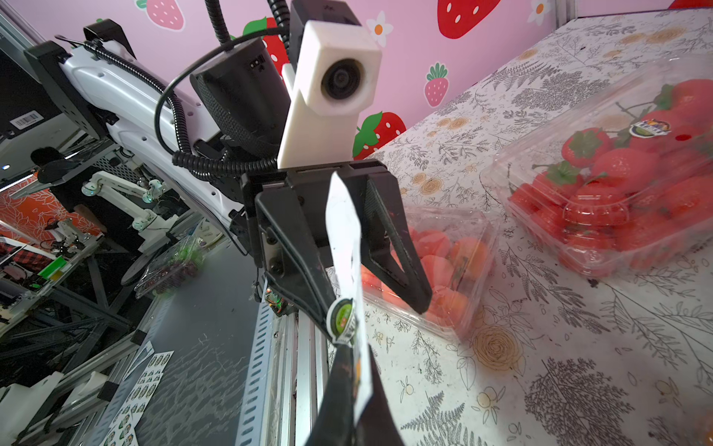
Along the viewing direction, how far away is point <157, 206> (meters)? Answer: About 1.186 m.
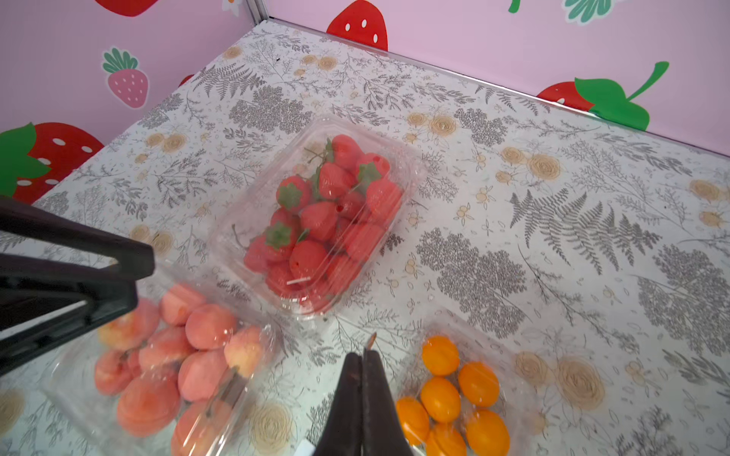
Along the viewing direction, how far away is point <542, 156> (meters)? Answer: About 0.355 m.
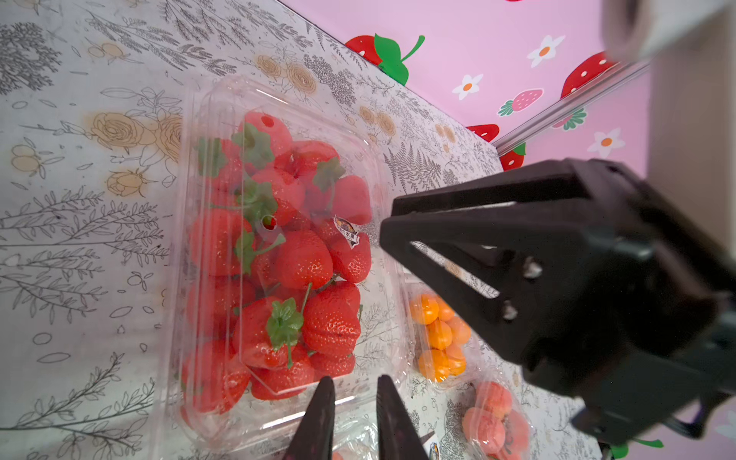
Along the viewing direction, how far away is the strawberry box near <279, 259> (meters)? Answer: About 0.160 m.
